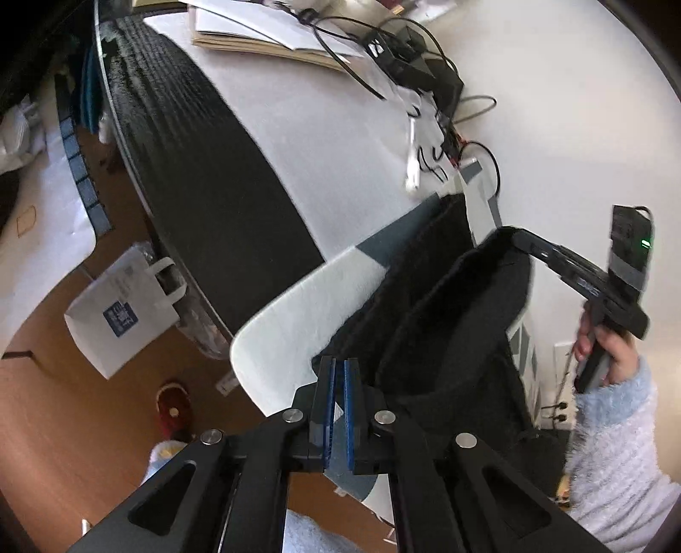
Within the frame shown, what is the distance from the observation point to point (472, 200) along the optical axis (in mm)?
366

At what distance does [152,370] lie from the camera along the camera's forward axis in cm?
54.6

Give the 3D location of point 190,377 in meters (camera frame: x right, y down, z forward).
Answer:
(-0.416, 0.250, 0.611)

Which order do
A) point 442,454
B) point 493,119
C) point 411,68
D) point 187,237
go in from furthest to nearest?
point 493,119 → point 411,68 → point 187,237 → point 442,454

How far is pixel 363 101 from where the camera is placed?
0.213 meters

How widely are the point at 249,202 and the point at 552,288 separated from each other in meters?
0.671

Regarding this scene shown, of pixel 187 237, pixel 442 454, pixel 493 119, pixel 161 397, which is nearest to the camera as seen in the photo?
pixel 442 454

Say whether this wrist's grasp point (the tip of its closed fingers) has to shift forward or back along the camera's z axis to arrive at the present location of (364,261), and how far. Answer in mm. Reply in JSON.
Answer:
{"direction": "forward", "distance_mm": 38}

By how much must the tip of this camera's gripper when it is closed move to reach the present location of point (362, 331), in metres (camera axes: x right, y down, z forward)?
(0.014, -0.010, 0.018)

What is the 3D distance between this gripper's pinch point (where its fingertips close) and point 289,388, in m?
0.032

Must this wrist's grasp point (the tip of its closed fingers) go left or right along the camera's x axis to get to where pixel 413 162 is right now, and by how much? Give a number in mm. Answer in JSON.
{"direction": "right", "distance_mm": 70}

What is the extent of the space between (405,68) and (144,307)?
69.1cm

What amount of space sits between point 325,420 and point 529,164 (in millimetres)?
591

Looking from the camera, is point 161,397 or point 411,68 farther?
point 161,397

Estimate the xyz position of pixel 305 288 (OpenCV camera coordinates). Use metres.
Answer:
(-0.019, 0.000, 0.143)

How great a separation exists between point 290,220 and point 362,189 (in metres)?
0.069

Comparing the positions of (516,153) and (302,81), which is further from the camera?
(516,153)

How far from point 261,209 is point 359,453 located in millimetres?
125

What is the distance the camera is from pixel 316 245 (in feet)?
0.500

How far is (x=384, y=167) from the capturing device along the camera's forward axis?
8.11 inches

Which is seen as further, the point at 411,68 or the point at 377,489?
the point at 411,68

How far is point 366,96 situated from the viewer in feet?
0.714

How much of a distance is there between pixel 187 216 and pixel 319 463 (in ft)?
0.404

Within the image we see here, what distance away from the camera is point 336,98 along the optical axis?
19.0 centimetres

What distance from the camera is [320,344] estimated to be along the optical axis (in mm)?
144

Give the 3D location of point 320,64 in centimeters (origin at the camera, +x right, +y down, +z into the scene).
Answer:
(-1.8, -21.0, 17.7)

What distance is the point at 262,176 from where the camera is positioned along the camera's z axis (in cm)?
13.9
